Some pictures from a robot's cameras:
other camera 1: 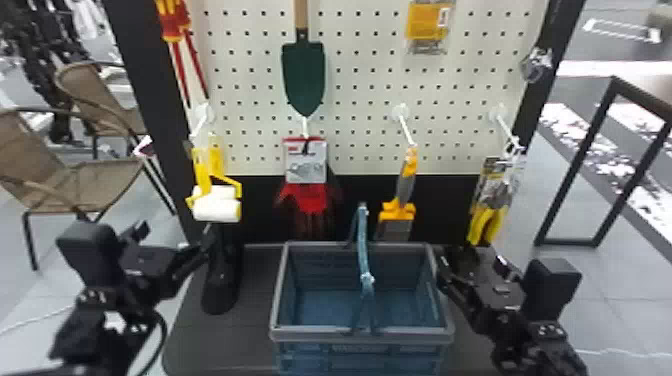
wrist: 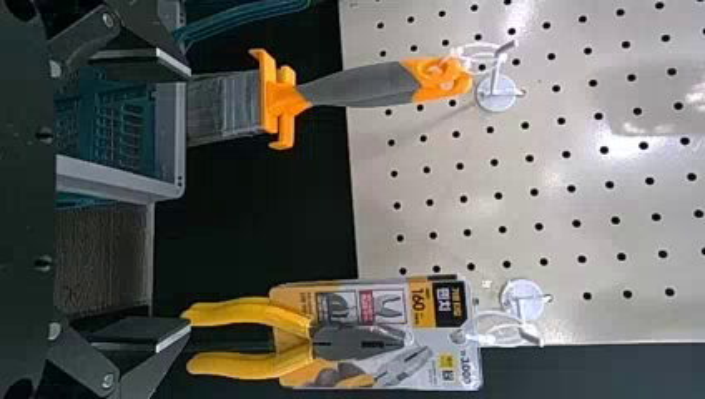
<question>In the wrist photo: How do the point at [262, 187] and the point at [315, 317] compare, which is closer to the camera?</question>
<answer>the point at [315, 317]</answer>
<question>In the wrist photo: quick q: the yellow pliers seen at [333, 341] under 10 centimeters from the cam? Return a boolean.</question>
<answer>false</answer>
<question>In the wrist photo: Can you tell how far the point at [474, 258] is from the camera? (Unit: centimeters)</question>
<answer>31.5 centimeters</answer>
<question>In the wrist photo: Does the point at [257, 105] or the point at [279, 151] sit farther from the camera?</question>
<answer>the point at [279, 151]</answer>
